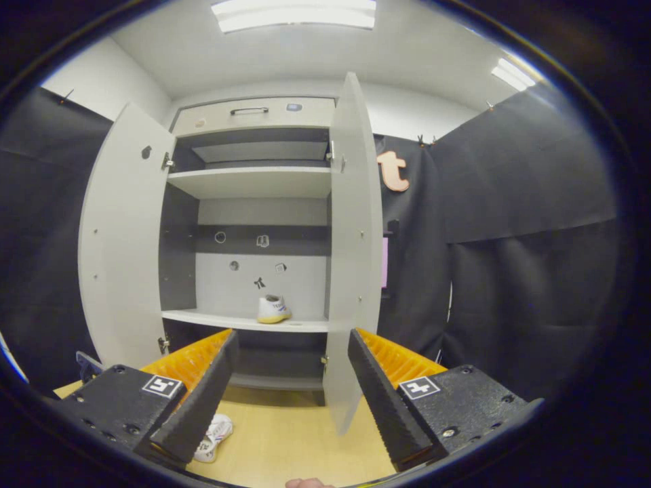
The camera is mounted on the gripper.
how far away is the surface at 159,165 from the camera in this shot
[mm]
424 mm

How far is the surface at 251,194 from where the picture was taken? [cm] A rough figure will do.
74 cm

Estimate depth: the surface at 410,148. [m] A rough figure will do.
1.23 m

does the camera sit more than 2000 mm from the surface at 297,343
no

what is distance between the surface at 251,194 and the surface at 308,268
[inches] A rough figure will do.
15 in

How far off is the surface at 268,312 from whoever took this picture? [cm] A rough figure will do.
54 cm

